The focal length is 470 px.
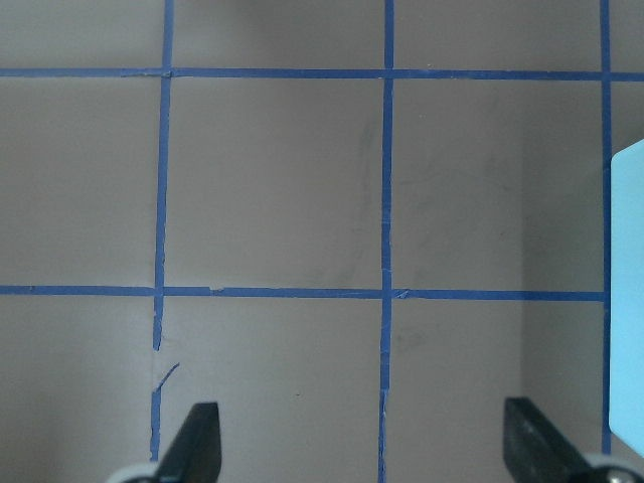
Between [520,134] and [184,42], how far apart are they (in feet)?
1.252

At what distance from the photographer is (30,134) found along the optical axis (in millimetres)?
510

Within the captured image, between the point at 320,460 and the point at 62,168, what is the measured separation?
0.424 meters

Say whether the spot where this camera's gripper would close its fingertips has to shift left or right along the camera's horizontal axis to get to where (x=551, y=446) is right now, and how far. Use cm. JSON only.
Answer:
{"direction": "right", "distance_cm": 4.5}

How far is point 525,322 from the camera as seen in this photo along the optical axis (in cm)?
50.2

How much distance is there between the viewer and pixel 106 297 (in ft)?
1.659

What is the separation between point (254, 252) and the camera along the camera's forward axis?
506 mm

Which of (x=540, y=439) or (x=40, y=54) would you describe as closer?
(x=540, y=439)

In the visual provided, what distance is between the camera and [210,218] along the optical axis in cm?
50.7

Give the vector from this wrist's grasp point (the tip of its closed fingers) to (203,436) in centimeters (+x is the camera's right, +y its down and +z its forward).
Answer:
(-4.5, -0.6, -3.3)

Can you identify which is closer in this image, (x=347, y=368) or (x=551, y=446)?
(x=551, y=446)

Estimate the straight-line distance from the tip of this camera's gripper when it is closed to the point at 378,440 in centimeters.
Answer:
37.8

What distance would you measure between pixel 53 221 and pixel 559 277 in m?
0.554

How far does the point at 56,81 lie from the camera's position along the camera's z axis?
511 mm

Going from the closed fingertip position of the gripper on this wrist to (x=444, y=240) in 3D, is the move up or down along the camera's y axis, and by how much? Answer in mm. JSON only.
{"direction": "up", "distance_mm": 57}

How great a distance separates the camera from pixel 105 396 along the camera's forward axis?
503 mm

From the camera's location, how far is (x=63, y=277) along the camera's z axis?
506 millimetres

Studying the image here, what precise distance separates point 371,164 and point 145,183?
24.8 centimetres

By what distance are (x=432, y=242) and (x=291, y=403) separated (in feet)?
0.759

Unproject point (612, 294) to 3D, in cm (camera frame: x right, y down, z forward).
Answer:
(30.5, 6.0, 49.8)

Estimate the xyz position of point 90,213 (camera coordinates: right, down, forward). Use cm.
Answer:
(-26.0, -2.7, 50.7)

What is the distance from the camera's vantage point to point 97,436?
1.650ft

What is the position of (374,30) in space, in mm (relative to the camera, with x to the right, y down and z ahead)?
(51, -228, 510)

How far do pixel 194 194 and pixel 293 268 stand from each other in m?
0.134

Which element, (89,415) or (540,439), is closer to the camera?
(540,439)
